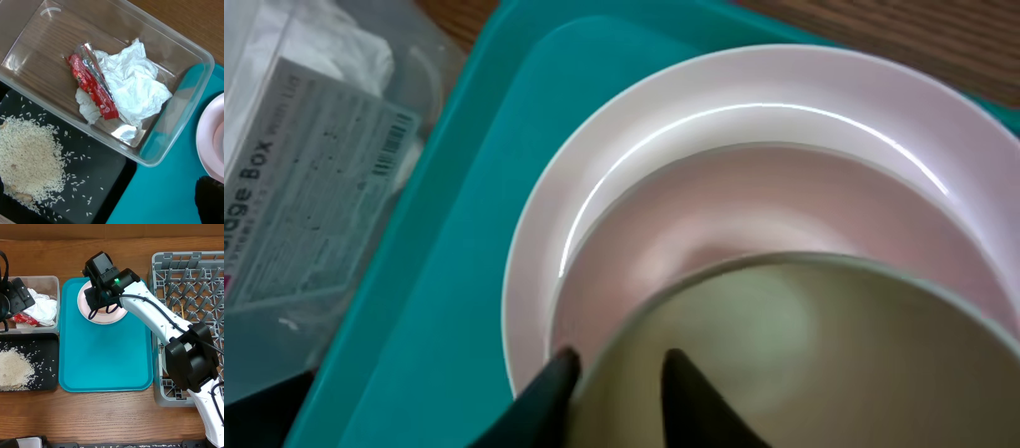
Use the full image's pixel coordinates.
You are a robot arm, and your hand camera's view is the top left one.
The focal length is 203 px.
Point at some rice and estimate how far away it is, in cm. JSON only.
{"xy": [27, 152], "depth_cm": 35.3}
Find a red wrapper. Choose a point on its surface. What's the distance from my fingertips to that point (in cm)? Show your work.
Where the fingertips would meet: pixel (98, 184), depth ≈ 9.5 cm
Red wrapper: pixel (89, 81), depth ≈ 32.5 cm
Ahead = object depth - fingertip depth = 32.5 - 9.5 = 23.0 cm
Right of the fingertips ≈ -1.6 cm
Down from the fingertips ≈ -8.4 cm
Total distance = √(ahead² + right² + down²) = √(23.0² + (-1.6)² + (-8.4)²) = 24.5 cm
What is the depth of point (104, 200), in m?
0.36
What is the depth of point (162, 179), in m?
0.37
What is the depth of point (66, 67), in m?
0.37
